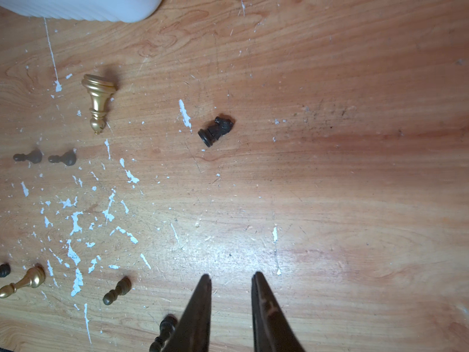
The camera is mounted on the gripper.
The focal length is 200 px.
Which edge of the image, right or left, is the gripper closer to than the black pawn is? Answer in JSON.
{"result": "right"}

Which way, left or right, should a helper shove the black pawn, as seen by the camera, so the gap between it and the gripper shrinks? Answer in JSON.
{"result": "right"}

